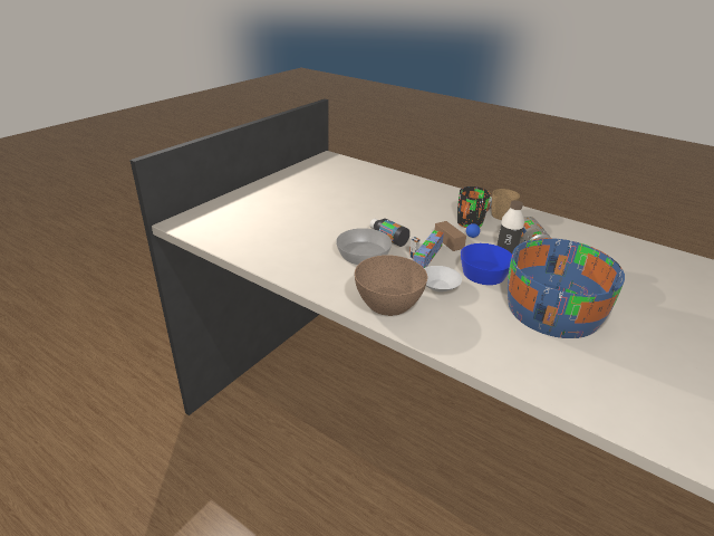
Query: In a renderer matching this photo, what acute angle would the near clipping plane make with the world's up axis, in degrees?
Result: 33
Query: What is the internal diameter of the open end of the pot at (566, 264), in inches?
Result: 8.9
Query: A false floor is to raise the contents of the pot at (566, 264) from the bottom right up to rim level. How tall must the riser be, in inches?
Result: 4.7
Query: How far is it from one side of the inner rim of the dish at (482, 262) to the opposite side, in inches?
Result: 5.1
